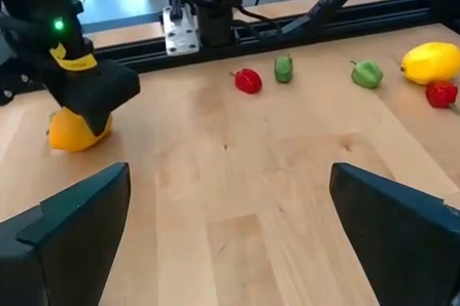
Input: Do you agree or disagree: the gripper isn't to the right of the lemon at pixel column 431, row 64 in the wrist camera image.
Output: agree
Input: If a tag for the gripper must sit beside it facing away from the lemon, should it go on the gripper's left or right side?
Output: left
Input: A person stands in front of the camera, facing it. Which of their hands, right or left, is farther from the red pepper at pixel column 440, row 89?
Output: right
